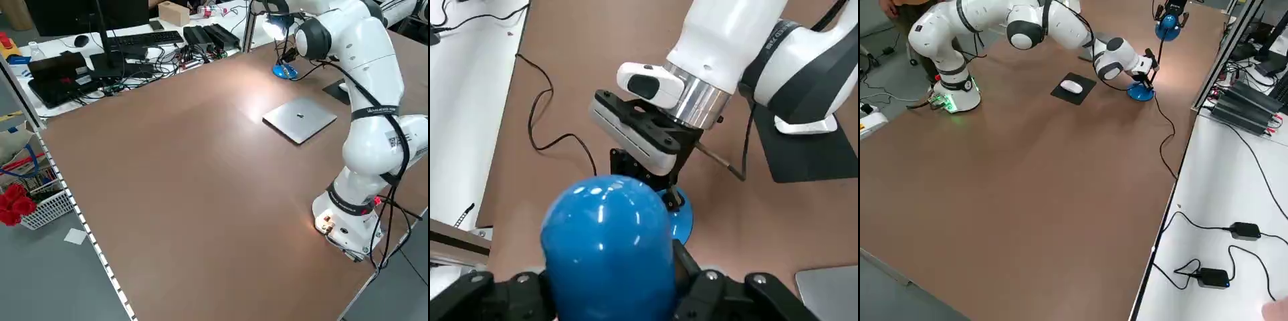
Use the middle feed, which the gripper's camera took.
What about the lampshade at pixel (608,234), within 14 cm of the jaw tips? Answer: Yes
